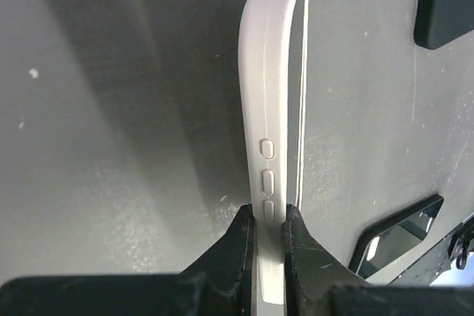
**Please estimate the fingertips' distance from the phone case at pixel (x=272, y=91).**
about 7.0 cm

